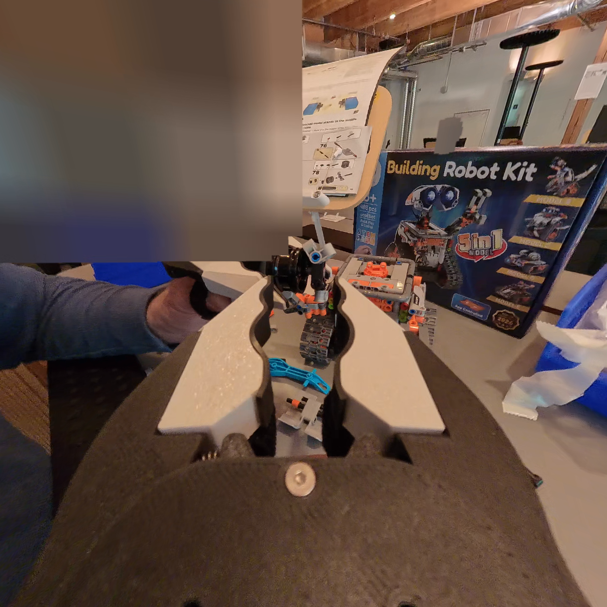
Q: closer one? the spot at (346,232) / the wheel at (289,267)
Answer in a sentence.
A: Between the spot at (346,232) and the wheel at (289,267), the one that comes first in depth is the wheel at (289,267).
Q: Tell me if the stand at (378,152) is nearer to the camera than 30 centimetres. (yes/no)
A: no
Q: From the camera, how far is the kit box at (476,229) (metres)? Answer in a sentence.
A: Looking through the camera, the kit box at (476,229) is about 0.345 metres away.
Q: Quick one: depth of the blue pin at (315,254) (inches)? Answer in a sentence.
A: The camera sees the blue pin at (315,254) at a depth of 6.0 inches.
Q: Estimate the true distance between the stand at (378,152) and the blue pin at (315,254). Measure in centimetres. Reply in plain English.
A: Straight-line distance, the stand at (378,152) to the blue pin at (315,254): 35.8 centimetres.
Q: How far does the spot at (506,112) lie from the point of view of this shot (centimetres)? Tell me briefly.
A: The spot at (506,112) sits 249.5 centimetres from the camera.
